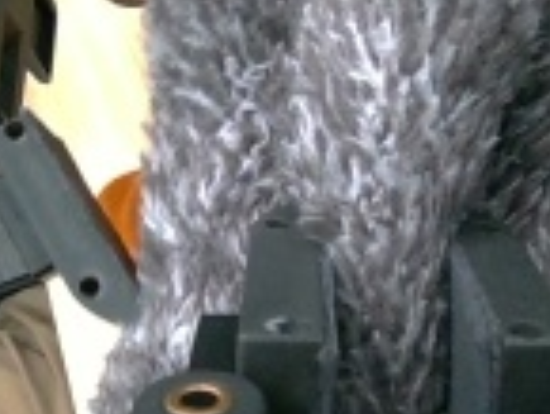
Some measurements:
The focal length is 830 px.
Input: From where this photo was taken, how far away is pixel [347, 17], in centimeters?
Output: 8.2 centimeters
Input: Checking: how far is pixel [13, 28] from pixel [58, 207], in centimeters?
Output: 3.3 centimeters
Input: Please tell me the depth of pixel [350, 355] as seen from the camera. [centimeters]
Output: 8.4 centimeters
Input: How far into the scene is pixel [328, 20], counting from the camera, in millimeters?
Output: 83 millimeters
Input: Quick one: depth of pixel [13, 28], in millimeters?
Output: 138 millimeters
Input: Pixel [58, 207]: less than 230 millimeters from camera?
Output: Yes
